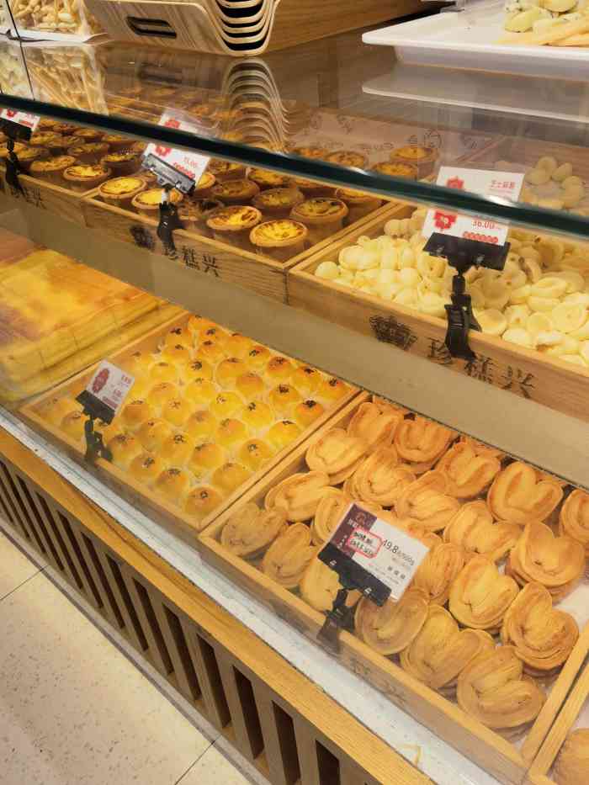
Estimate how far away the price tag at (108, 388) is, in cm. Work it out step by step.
Edges: (122, 368), (87, 417)
Real size ≈ 7.7 cm
Size in pixels = √((122 - 87)² + (417 - 368)²) = 60 px
Focal length ≈ 610 px
Distance = focal length × real size / size in pixels = 610 × 7.7 / 60 = 78.3 cm
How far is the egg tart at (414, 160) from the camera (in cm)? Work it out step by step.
Edges: (389, 157), (437, 157)
Real size ≈ 7.4 cm
Size in pixels = 437 - 389 = 48 px
Distance = focal length × real size / size in pixels = 610 × 7.4 / 48 = 94.0 cm
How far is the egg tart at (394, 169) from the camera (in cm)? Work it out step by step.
Edges: (373, 166), (417, 176)
Real size ≈ 6.7 cm
Size in pixels = √((417 - 373)² + (176 - 166)²) = 45 px
Distance = focal length × real size / size in pixels = 610 × 6.7 / 45 = 90.8 cm
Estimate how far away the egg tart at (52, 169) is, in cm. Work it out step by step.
Edges: (29, 168), (74, 163)
Real size ≈ 7.7 cm
Size in pixels = √((74 - 29)² + (168 - 163)²) = 45 px
Distance = focal length × real size / size in pixels = 610 × 7.7 / 45 = 104.4 cm
